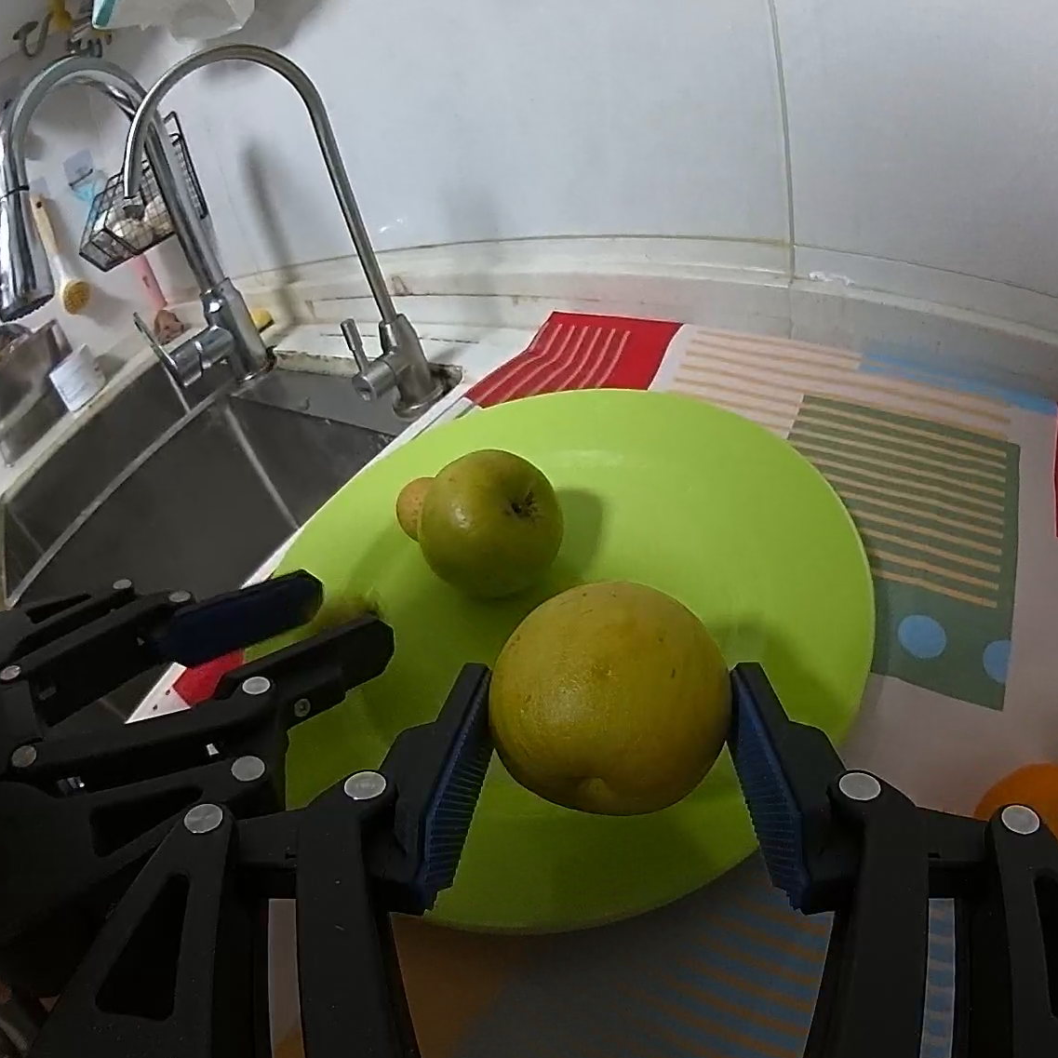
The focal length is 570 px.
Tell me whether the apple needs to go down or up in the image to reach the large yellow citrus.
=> Down
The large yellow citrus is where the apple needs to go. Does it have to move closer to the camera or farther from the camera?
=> Closer
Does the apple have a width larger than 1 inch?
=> Yes
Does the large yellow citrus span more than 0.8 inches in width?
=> Yes
